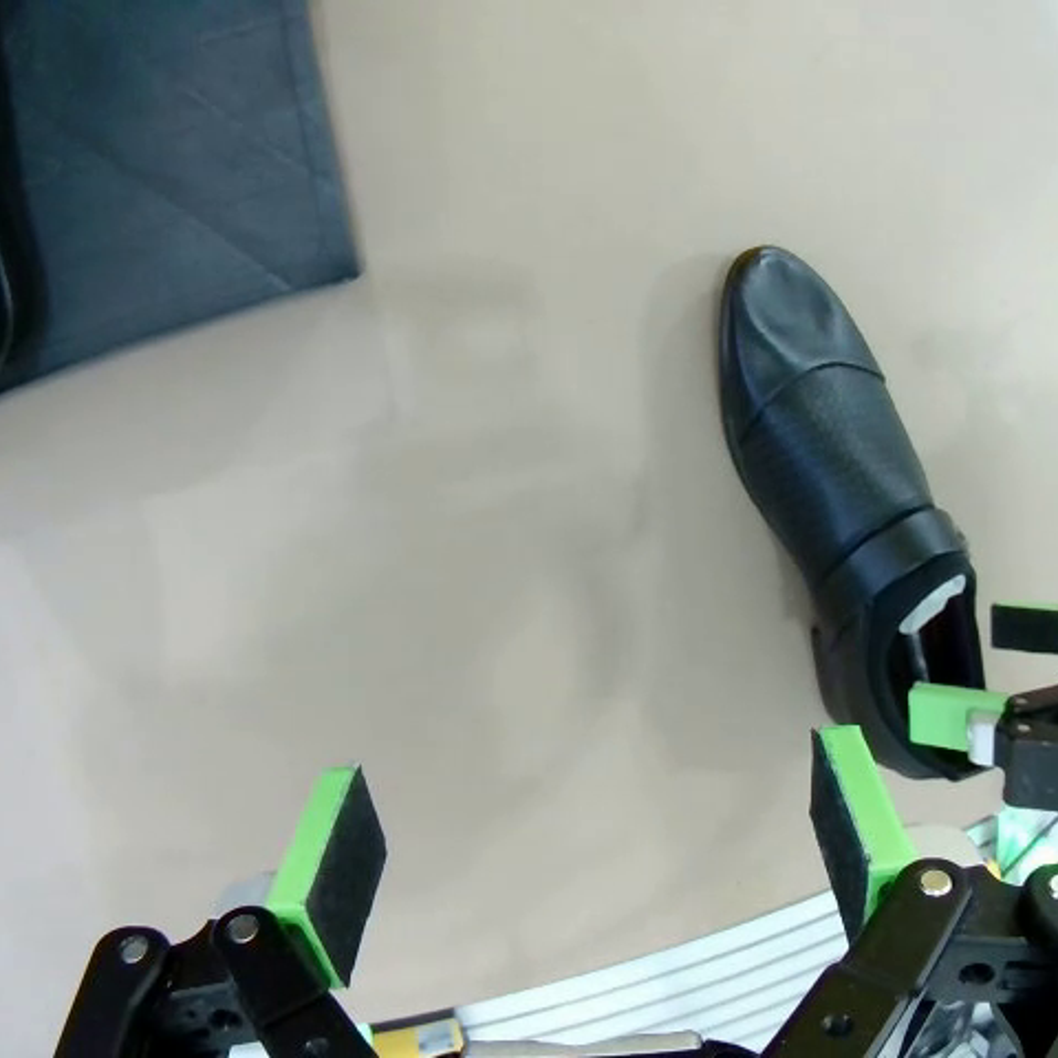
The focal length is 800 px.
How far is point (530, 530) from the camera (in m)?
0.382
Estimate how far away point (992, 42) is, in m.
0.388
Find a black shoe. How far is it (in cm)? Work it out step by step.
Location: (821, 446)
Endpoints: (780, 541), (927, 486)
Span in pixels = √((927 - 780)² + (541 - 486)²) = 157 px
Physical span ≈ 7.4 cm
Distance from the camera = focal length · physical span / span in pixels = 800 · 7.4 / 157 = 37.7 cm
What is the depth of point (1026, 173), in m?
0.407
